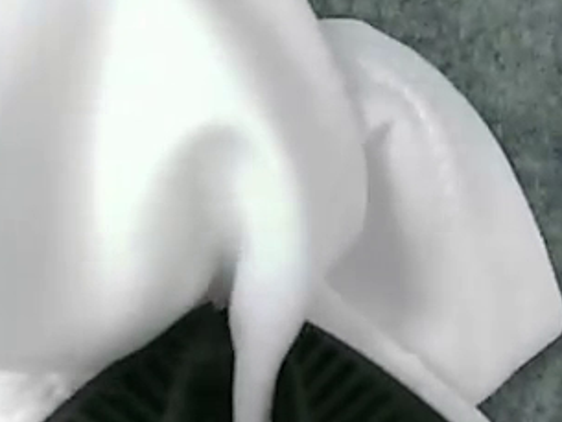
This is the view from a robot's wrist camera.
Input: The spot at (262, 211) — depth?
Output: 124 mm
Input: what depth is the spot at (187, 273) at
Output: 128 mm
Input: What depth would a depth sensor at the camera report for the spot at (426, 325)?
Output: 138 mm
Input: the camera and the spot at (257, 347) less than 170 mm apart? Answer yes or no.
Output: Yes
Input: How far are the spot at (74, 328) and the spot at (187, 273) from each other?
Output: 19 mm
